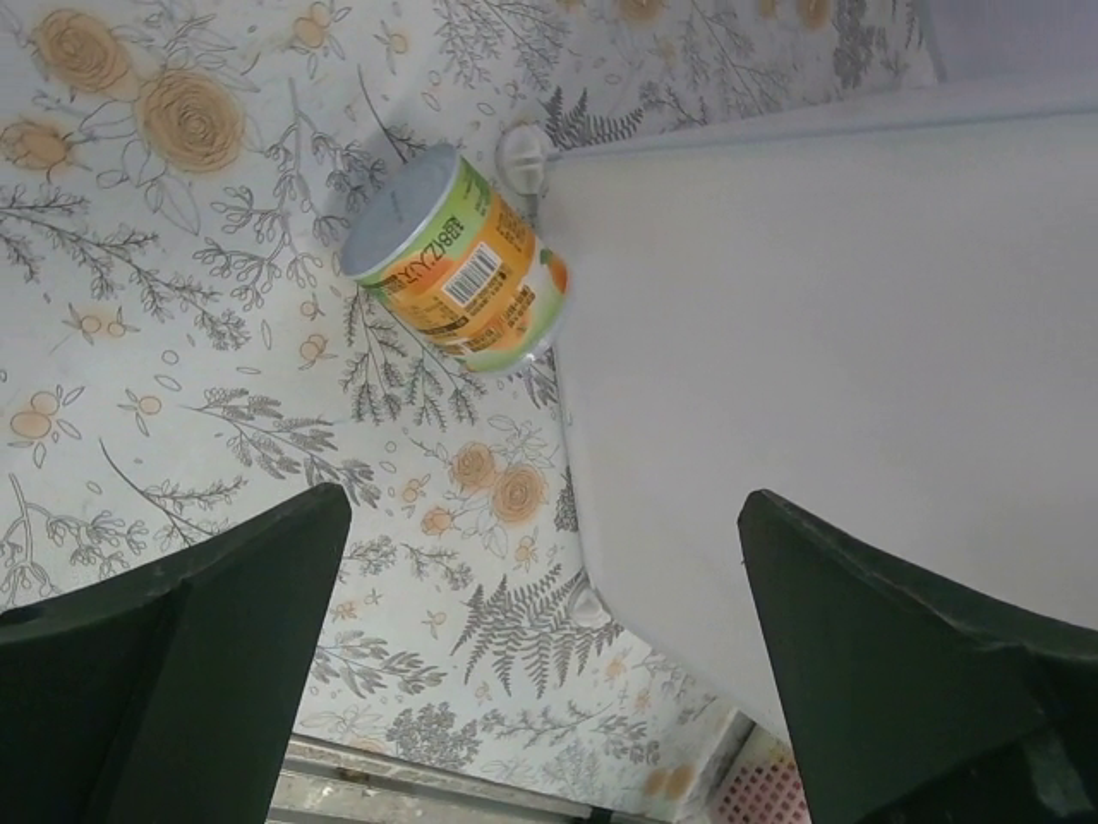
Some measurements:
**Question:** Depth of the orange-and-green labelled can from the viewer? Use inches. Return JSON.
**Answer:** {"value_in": 10.8}

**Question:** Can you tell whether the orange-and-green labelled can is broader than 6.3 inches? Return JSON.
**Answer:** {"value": false}

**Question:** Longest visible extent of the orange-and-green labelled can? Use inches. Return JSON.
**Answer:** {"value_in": 4.1}

